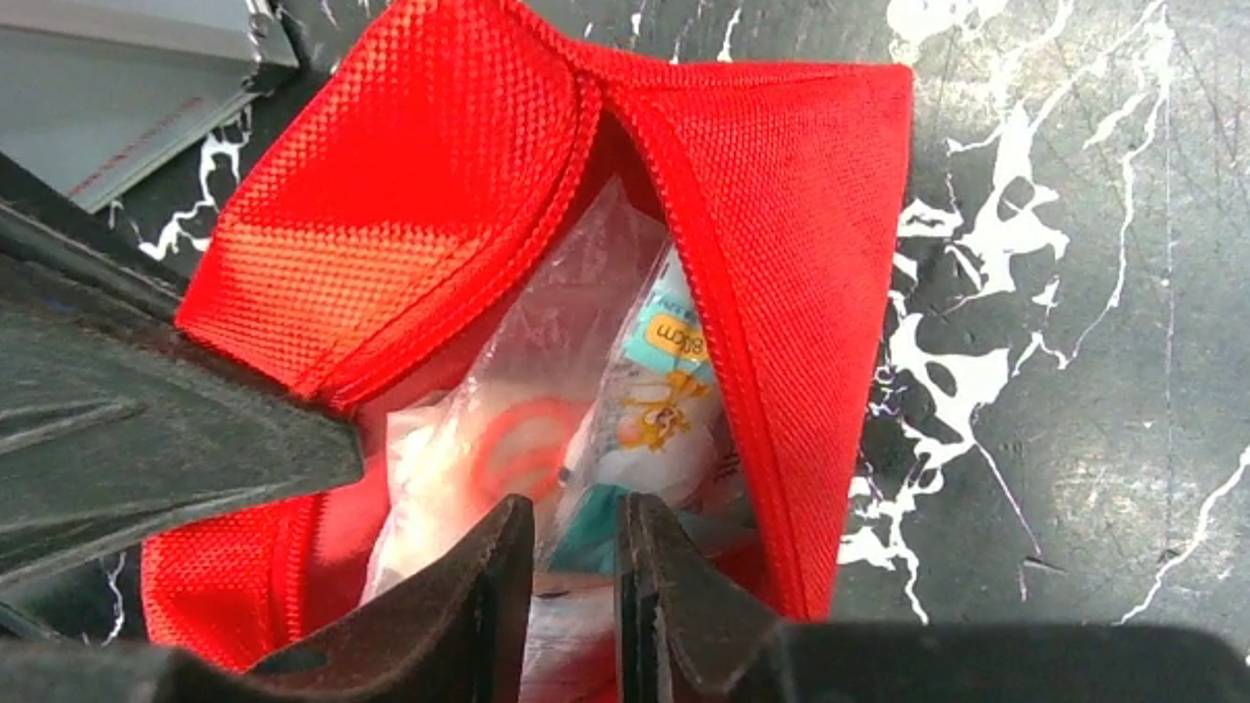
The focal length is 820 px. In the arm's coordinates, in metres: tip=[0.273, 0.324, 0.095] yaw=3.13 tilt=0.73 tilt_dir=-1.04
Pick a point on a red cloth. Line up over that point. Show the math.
Red cloth: pixel (374, 243)
Going straight down, the gripper lands at: (572, 508)
Offset right in the picture ≈ -0.010 m
Offset up in the picture ≈ 0.050 m
Picture right, in the arm's axes = (cos(yaw), sin(yaw)) = (cos(3.13), sin(3.13)) = (-1.000, 0.012)
Picture up, in the arm's axes = (-sin(yaw), cos(yaw)) = (-0.012, -1.000)
Move = offset right * picture right + offset up * picture up = -0.010 * (-1.000, 0.012) + 0.050 * (-0.012, -1.000) = (0.009, -0.050) m
New position = tip + move = (0.273, 0.324) + (0.009, -0.050) = (0.282, 0.274) m
Distance to move = sqrt(0.009^2 + (-0.050)^2) = 0.051 m
Already lined up (within 0.02 m)? 0.051 >= 0.02, so no
